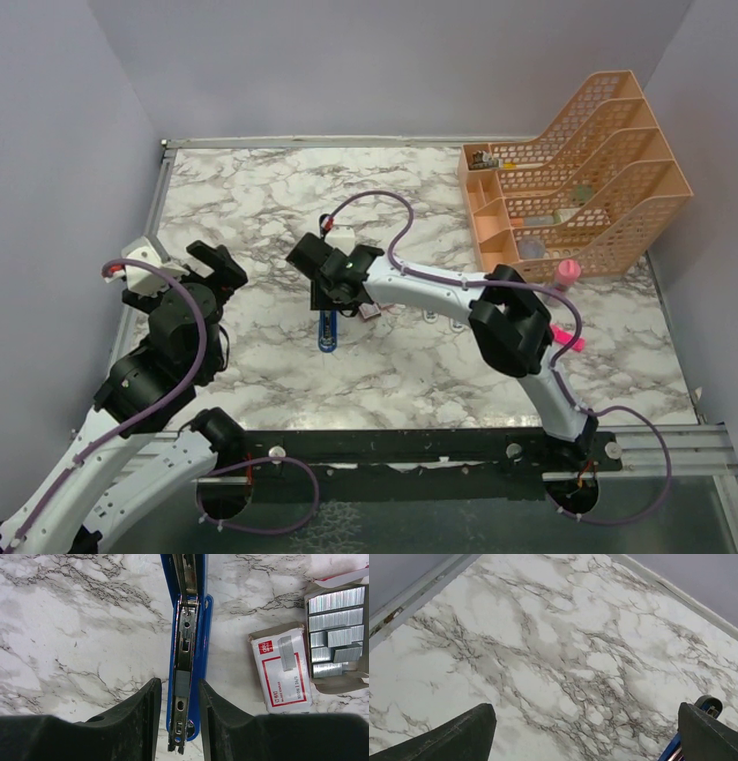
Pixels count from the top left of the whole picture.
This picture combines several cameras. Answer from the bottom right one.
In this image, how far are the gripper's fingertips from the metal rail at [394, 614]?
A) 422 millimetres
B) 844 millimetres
A
